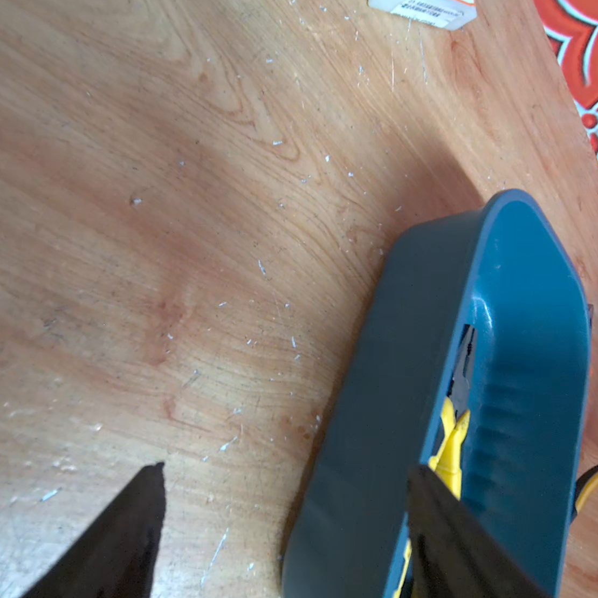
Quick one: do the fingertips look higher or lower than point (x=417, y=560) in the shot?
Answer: Higher
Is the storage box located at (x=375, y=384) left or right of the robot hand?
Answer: Right
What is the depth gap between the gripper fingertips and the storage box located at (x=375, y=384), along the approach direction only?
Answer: 7.2 cm
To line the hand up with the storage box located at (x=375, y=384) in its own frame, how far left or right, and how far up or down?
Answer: Right 4.6 cm and down 3.4 cm
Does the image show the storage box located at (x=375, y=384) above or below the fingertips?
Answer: Above
